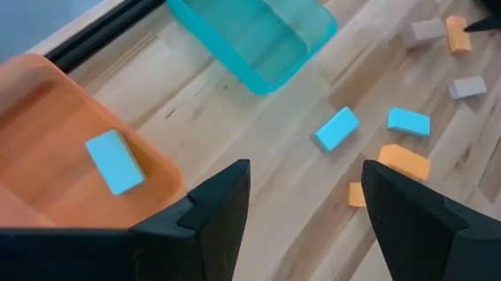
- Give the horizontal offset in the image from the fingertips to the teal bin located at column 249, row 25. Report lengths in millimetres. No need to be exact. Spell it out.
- Sixty millimetres left
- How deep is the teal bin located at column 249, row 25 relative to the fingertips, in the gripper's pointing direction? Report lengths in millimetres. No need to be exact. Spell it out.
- Three hundred nine millimetres
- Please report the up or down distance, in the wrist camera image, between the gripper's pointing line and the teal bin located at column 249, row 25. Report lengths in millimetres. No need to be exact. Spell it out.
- Fifty millimetres up
